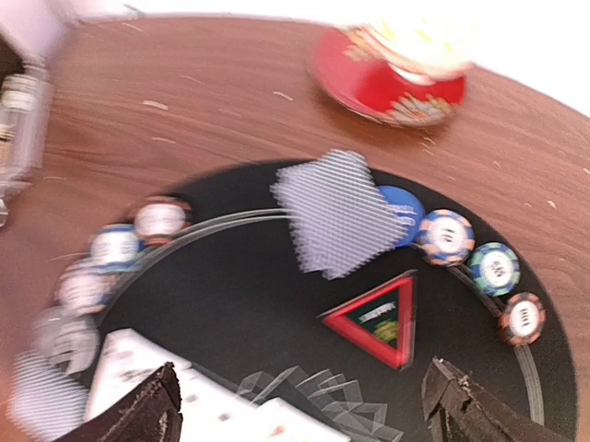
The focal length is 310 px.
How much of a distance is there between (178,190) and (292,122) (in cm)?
11.9

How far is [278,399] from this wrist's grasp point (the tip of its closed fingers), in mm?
120

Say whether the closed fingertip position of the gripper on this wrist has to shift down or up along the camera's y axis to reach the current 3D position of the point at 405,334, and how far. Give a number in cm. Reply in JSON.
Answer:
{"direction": "down", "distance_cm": 2.6}

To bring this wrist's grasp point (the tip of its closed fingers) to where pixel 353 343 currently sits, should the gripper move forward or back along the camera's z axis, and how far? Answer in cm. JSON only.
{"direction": "forward", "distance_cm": 10.9}

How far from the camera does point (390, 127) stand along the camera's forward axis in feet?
0.884

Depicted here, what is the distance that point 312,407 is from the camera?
0.186 metres

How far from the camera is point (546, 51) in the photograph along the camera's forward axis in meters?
0.253

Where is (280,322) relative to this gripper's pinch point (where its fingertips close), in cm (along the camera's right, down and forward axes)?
(-1.5, 1.8, 11.7)

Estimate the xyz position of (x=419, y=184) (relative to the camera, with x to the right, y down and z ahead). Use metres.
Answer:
(0.099, -0.028, 0.244)

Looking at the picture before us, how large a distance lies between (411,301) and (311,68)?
0.247 meters

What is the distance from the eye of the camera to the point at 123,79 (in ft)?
1.067

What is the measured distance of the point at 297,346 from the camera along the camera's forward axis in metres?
0.203

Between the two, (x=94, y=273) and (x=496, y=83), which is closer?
(x=94, y=273)

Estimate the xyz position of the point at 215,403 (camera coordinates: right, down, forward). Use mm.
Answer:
(-59, 130, 187)

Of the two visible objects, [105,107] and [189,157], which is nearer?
[189,157]

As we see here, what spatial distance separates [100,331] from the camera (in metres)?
0.210

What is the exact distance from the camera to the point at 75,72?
1.149 ft

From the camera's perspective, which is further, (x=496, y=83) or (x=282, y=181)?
(x=496, y=83)

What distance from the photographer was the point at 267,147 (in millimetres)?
268

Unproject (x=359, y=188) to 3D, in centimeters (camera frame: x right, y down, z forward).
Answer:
(4.5, -2.3, 23.6)

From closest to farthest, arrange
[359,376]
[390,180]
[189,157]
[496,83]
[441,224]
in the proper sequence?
[359,376]
[441,224]
[390,180]
[189,157]
[496,83]

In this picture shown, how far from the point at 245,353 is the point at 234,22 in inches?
15.19

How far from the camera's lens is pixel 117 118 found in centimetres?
29.9

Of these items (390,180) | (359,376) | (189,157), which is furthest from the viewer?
(189,157)

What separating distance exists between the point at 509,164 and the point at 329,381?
0.249 m

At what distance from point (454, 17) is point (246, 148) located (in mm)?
251

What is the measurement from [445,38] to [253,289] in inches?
11.69
